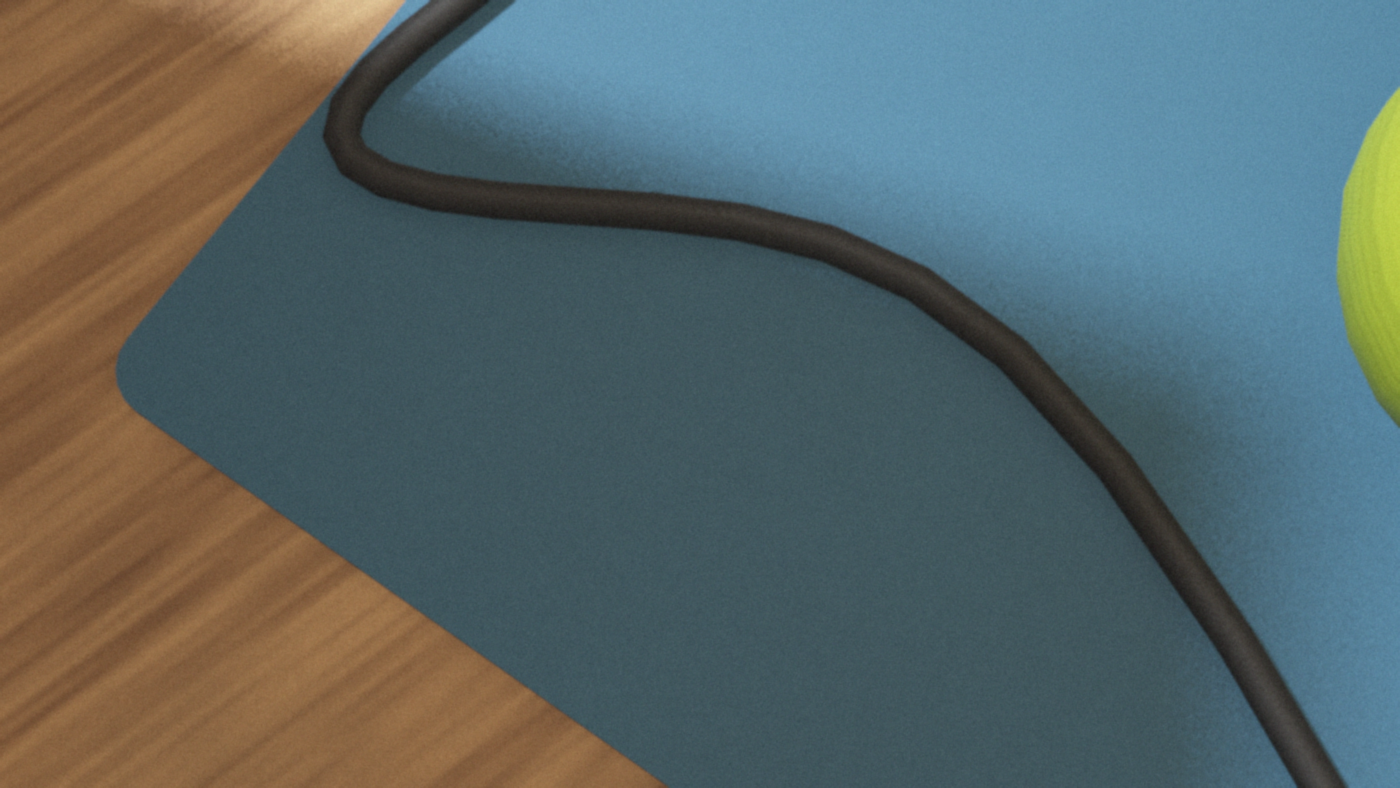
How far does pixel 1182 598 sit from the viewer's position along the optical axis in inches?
13.62

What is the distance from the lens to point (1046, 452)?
35.6cm

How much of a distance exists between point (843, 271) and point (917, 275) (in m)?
0.01

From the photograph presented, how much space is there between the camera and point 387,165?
363 millimetres

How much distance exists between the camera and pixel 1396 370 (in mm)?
319

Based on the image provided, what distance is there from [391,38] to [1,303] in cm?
7.5

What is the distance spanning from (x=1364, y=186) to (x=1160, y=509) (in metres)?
0.06

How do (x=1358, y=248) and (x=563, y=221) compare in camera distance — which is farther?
(x=563, y=221)

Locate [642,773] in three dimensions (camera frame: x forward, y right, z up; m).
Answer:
(0.341, -0.009, -0.056)

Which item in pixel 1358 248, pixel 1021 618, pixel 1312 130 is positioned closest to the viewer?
pixel 1358 248

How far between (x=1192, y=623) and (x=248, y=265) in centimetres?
15.7

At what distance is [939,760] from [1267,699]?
0.161 ft

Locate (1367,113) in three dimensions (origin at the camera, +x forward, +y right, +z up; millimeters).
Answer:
(374, 109, 46)

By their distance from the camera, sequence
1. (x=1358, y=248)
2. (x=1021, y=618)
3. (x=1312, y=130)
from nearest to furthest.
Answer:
(x=1358, y=248) → (x=1021, y=618) → (x=1312, y=130)

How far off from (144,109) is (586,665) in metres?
0.12

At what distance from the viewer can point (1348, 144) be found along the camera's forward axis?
1.222 feet

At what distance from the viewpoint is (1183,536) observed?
1.136 feet

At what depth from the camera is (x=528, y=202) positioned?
36.2 cm

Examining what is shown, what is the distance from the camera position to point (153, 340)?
0.36 m

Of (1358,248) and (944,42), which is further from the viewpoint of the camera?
(944,42)

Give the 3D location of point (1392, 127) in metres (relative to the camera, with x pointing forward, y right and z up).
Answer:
(0.322, 0.097, 0.037)

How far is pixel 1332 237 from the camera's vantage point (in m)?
0.37
